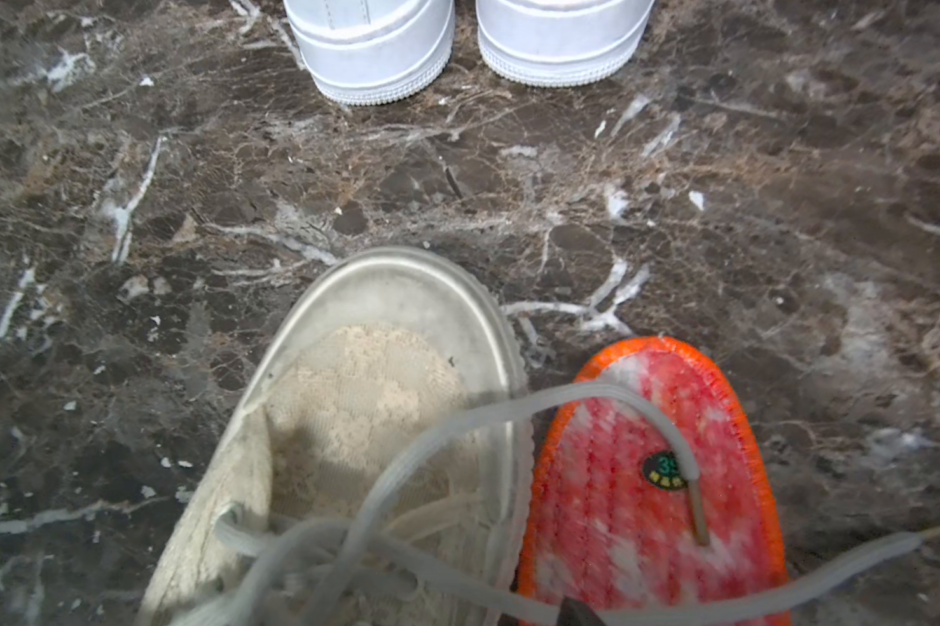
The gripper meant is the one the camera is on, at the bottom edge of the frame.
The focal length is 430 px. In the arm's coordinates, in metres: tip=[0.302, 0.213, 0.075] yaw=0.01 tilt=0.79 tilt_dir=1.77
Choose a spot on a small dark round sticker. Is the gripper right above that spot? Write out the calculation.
Small dark round sticker: pixel (662, 473)
Spot straight below the gripper: (447, 581)
Gap right in the picture ≈ 0.073 m
Gap up in the picture ≈ 0.034 m
Picture right, in the arm's axes = (cos(yaw), sin(yaw)) = (cos(0.01), sin(0.01)) = (1.000, 0.010)
Picture up, in the arm's axes = (-sin(yaw), cos(yaw)) = (-0.010, 1.000)
Move = gap right · picture right + gap up · picture up = 0.073 · (1.000, 0.010) + 0.034 · (-0.010, 1.000) = (0.073, 0.035) m
Goal = tip + move = (0.302, 0.213) + (0.073, 0.035) = (0.375, 0.248) m
Distance to move = √(0.073² + 0.035²) = 0.081 m
Lined up (within 0.02 m)? 0.081 ≥ 0.02, so no
